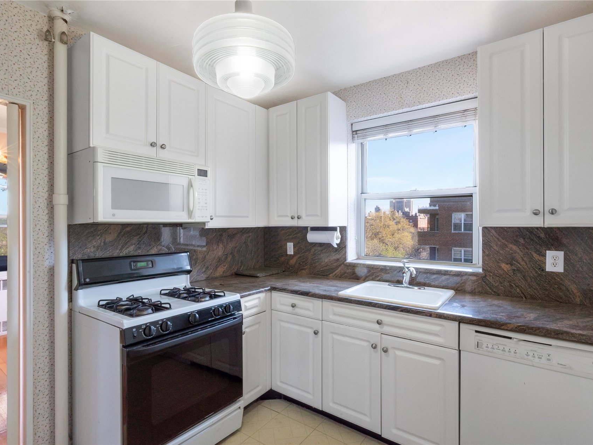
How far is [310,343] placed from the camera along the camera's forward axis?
218 centimetres

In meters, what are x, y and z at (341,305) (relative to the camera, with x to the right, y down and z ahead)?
(0.28, 0.53, 2.04)

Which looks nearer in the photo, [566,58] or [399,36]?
[566,58]

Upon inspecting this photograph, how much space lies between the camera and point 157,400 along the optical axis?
1.60 m

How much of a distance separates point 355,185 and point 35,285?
228 cm

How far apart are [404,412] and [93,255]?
2.05 metres

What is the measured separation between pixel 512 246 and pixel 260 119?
6.90 ft

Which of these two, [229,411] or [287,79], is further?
[229,411]

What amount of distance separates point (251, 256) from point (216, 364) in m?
1.34

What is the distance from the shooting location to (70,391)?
6.14 ft

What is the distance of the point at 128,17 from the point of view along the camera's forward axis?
1.83m

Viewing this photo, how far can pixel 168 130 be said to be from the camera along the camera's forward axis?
80.8 inches

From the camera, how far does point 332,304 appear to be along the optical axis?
2076 millimetres

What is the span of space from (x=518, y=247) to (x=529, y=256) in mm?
78

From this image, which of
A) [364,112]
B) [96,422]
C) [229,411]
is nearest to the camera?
[96,422]

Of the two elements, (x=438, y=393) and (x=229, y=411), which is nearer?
(x=438, y=393)

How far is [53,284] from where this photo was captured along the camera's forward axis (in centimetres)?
184

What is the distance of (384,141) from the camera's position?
2.68 m

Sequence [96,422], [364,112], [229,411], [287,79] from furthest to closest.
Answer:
[364,112] → [229,411] → [96,422] → [287,79]

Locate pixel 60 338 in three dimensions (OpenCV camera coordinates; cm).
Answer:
(-129, 63, 178)

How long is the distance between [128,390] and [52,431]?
2.57 feet

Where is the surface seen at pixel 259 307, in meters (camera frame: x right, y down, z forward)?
(-0.26, 0.61, 2.30)

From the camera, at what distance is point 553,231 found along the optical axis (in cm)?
187
